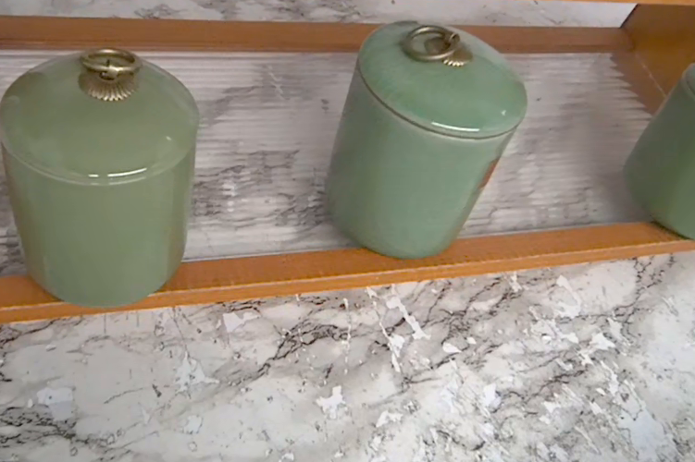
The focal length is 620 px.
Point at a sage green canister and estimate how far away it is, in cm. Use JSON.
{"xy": [440, 103], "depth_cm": 26.5}
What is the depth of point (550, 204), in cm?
39.0
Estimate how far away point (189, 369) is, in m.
0.291
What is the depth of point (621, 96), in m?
0.461
